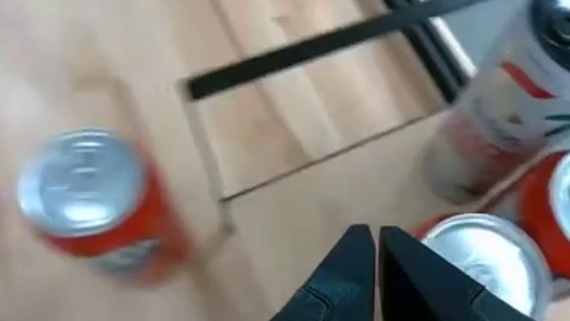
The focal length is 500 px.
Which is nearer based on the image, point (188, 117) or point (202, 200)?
point (202, 200)

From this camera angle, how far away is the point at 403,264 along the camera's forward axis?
0.270 ft

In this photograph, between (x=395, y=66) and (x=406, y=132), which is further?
(x=395, y=66)

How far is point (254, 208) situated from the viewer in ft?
1.047

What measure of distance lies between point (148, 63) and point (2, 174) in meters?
0.131

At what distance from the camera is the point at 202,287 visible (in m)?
0.343

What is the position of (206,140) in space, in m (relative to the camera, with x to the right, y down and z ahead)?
(-0.058, -0.015, 0.387)

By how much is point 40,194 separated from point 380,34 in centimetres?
17.0

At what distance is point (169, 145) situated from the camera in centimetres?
38.5

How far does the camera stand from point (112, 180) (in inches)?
9.64

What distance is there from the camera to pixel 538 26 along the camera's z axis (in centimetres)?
19.1

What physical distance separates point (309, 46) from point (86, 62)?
26.5 cm

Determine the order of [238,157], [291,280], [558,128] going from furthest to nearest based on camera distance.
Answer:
[238,157] > [291,280] > [558,128]

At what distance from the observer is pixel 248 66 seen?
20.2cm

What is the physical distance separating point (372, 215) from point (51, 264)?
216 millimetres

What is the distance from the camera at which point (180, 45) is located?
1.377 feet

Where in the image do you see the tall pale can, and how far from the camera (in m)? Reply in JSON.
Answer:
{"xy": [533, 79], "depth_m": 0.196}

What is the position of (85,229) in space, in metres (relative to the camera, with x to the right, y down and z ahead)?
(-0.089, 0.031, 0.235)
